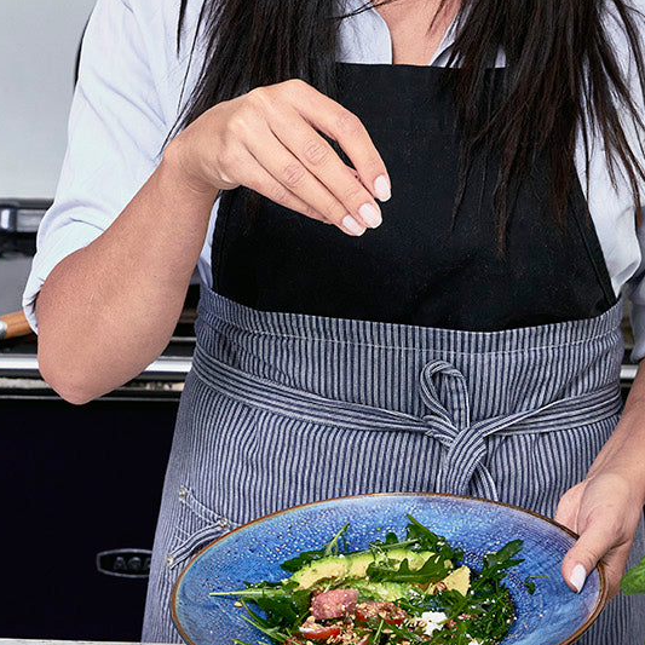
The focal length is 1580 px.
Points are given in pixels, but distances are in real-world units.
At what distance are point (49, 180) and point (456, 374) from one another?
49.1 inches

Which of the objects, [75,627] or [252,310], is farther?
[75,627]

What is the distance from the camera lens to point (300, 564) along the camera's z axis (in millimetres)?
1092

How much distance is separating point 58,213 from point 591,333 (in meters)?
0.46

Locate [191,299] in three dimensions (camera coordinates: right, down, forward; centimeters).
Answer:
(-17, -3, 207)

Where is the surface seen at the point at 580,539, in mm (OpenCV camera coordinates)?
(172, 144, 1066)

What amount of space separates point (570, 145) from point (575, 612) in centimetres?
45

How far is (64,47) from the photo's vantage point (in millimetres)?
2362

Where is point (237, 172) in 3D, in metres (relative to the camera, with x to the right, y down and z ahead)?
(-0.05, -0.09, 1.00)

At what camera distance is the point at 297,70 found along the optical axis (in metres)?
1.33

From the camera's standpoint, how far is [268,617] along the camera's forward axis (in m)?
1.05

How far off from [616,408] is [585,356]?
0.08 m

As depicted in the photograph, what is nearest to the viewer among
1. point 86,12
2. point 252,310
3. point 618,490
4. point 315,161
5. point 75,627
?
point 315,161

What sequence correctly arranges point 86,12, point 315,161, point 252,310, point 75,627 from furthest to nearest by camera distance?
point 86,12
point 75,627
point 252,310
point 315,161

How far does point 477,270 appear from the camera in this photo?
1.33 metres

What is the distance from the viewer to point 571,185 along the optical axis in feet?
4.32

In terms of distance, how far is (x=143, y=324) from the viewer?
120 centimetres

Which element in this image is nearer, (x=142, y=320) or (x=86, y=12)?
(x=142, y=320)

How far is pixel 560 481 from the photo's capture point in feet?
4.41

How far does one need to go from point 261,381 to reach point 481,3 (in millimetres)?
369

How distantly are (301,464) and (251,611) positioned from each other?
0.28 metres

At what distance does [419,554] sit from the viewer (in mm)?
1103

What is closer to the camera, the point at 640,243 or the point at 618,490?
the point at 618,490
